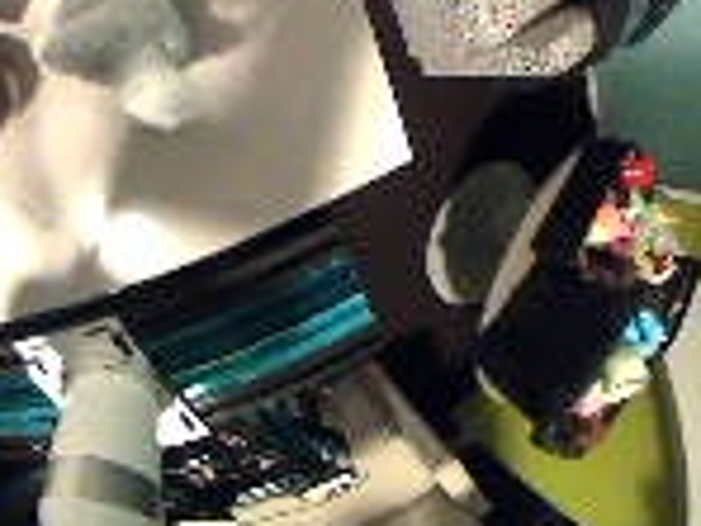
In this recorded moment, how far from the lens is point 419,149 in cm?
122.5

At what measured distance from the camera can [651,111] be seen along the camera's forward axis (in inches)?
52.43

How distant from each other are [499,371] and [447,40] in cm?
85.1

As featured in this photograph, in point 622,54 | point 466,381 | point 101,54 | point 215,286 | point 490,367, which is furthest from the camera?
point 466,381

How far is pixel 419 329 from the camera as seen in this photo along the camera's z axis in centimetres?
160.6

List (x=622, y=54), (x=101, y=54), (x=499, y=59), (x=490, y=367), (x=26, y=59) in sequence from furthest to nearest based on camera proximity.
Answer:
(x=622, y=54) > (x=490, y=367) > (x=499, y=59) > (x=26, y=59) > (x=101, y=54)

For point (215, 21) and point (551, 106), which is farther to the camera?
point (551, 106)

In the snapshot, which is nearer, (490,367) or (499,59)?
(499,59)

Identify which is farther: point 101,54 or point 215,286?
point 215,286

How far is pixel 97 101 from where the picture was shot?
0.681ft

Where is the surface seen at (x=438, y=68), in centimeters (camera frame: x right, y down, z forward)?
(27.6, -55.4, 94.6)

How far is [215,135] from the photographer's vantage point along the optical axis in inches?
9.92

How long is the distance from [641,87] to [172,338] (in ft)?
6.520

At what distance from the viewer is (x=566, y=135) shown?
1.566 meters

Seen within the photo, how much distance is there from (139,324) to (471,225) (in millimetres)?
1303

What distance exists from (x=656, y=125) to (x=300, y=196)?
1.923 meters

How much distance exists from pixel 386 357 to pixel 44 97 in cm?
153.7

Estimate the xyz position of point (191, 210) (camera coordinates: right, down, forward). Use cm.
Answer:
(-12.4, -3.3, 27.3)

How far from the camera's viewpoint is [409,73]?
1080mm

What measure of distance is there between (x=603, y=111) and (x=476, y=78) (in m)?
0.935

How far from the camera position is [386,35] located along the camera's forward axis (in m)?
0.988

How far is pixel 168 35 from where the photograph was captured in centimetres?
15.3

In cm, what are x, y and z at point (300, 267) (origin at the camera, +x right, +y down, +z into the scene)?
(-5.0, 0.6, 38.0)
